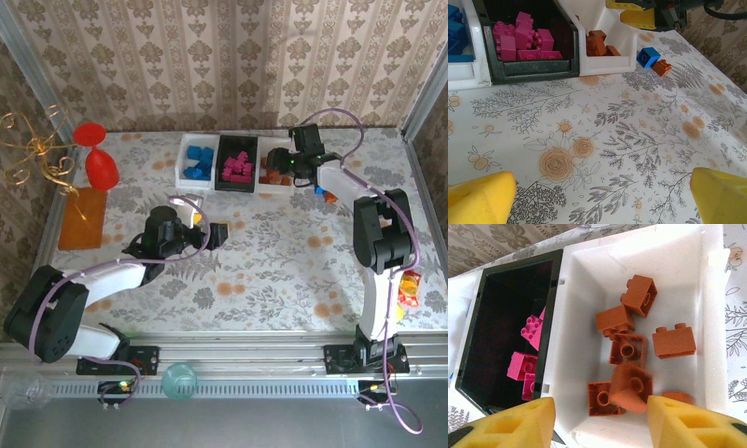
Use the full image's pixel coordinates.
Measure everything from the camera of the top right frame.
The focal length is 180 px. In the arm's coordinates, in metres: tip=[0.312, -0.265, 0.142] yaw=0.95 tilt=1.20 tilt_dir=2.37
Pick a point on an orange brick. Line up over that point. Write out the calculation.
Orange brick: pixel (662, 68)
Spot straight below the gripper: (558, 223)
Error right in the image ~ 0.189 m
Error up in the image ~ 0.310 m
Image right, in the arm's axes = (cos(yaw), sin(yaw)) = (cos(0.95), sin(0.95)) = (0.582, 0.813)
Image up, in the arm's axes = (-sin(yaw), cos(yaw)) = (-0.813, 0.582)
Move = error right * image right + error up * image up = 0.189 * (0.582, 0.813) + 0.310 * (-0.813, 0.582) = (-0.142, 0.334) m
Target = tip + move = (0.312, -0.265) + (-0.142, 0.334) = (0.170, 0.069) m
Length of the move = sqrt((-0.142)**2 + 0.334**2) = 0.363 m
Lined up already (within 0.02 m)? 0.363 >= 0.02, so no
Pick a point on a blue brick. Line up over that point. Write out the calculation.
Blue brick: pixel (649, 56)
Spot straight below the gripper: (558, 223)
Error right in the image ~ 0.150 m
Error up in the image ~ 0.323 m
Image right, in the arm's axes = (cos(yaw), sin(yaw)) = (cos(0.95), sin(0.95)) = (0.582, 0.813)
Image up, in the arm's axes = (-sin(yaw), cos(yaw)) = (-0.813, 0.582)
Move = error right * image right + error up * image up = 0.150 * (0.582, 0.813) + 0.323 * (-0.813, 0.582) = (-0.175, 0.310) m
Target = tip + move = (0.312, -0.265) + (-0.175, 0.310) = (0.137, 0.045) m
Length of the move = sqrt((-0.175)**2 + 0.310**2) = 0.356 m
Lined up already (within 0.02 m)? 0.356 >= 0.02, so no
